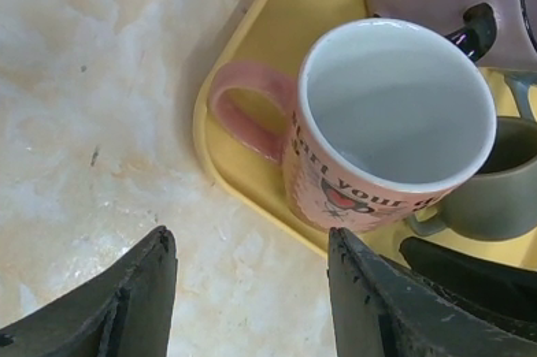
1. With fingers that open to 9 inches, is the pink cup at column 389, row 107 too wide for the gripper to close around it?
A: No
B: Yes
A
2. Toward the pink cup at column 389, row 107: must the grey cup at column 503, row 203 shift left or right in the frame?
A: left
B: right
A
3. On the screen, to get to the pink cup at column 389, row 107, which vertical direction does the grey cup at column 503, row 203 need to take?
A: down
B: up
B
